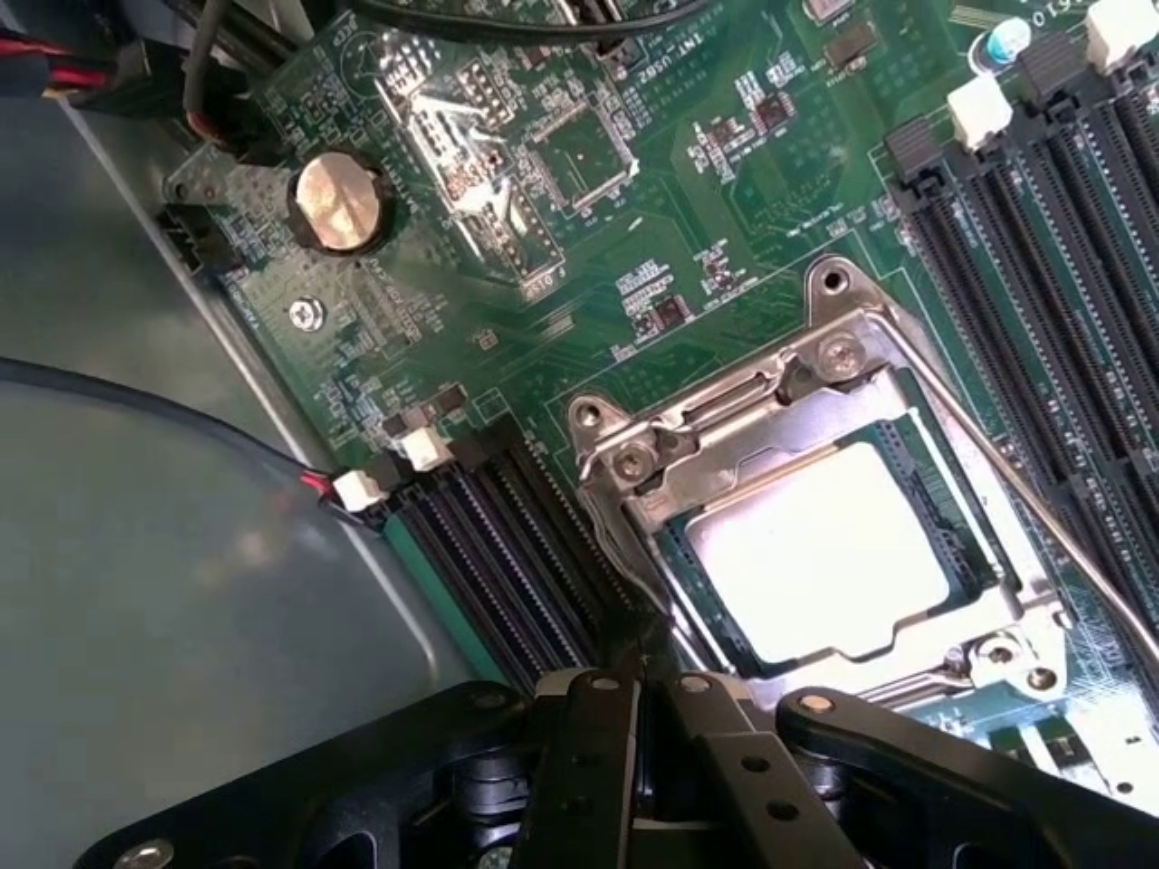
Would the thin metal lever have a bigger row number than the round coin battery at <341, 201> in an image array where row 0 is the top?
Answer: yes
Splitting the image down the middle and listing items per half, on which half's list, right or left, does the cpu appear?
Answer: right
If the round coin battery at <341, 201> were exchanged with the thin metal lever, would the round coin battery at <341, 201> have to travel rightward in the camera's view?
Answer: yes
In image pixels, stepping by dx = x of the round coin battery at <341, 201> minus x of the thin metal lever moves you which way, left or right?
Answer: left
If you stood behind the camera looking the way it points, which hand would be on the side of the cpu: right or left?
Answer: right
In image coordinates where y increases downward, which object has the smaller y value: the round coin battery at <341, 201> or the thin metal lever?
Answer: the round coin battery
